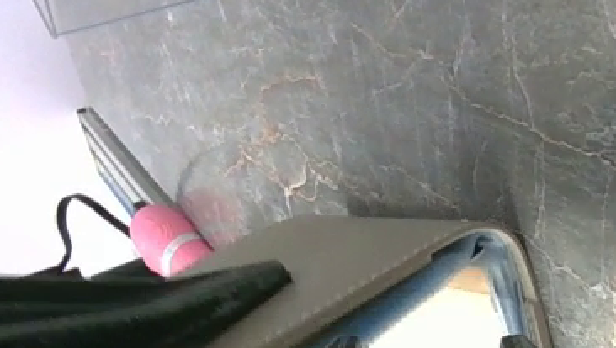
the spot at pixel (x=561, y=295) observed depth (centimetres) = 16.5
the spot at pixel (x=172, y=58) z distance from camera (centimetres) = 41.5
depth of the spot at pixel (x=500, y=273) (centimetres) = 17.9
nearer the camera, the spot at pixel (x=159, y=111) or the spot at pixel (x=584, y=236) = spot at pixel (x=584, y=236)
camera-to-spot at pixel (x=546, y=335) distance (centimetres) = 17.5
